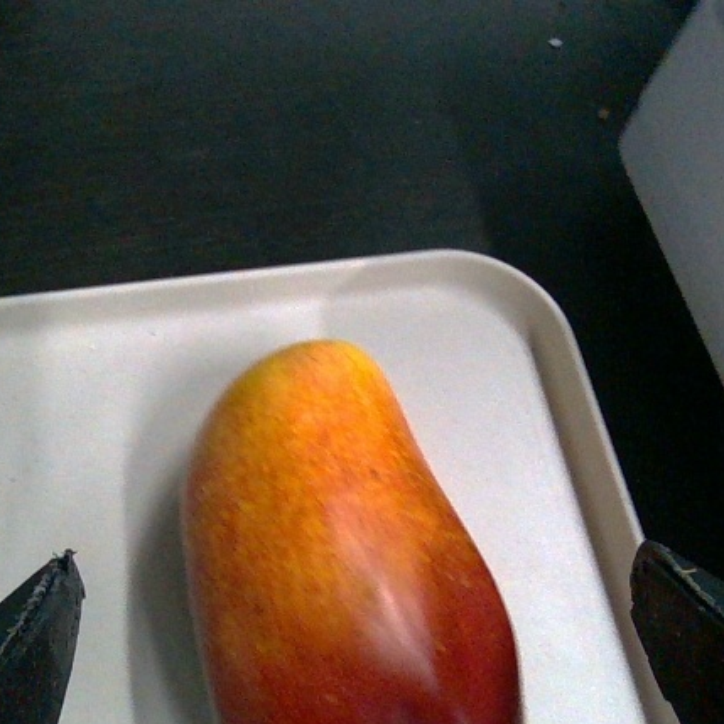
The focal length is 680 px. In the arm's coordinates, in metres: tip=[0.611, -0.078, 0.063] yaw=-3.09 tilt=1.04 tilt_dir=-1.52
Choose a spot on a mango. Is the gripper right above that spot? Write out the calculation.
Mango: at (351, 591)
Spot straight below the gripper: (346, 600)
Gap right in the picture ≈ 0.001 m
Gap up in the picture ≈ 0.001 m
Picture right, in the arm's axes = (cos(yaw), sin(yaw)) = (cos(-3.09), sin(-3.09)) = (-0.999, -0.052)
Picture up, in the arm's axes = (-sin(yaw), cos(yaw)) = (0.052, -0.999)
Move = gap right · picture right + gap up · picture up = 0.001 · (-0.999, -0.052) + 0.001 · (0.052, -0.999) = (-0.001, -0.001) m
Goal = tip + move = (0.611, -0.078) + (-0.001, -0.001) = (0.610, -0.079) m
Length of the move = √((-0.001)² + (-0.001)²) = 0.001 m
Lined up (within 0.02 m)? 0.001 < 0.02, so yes
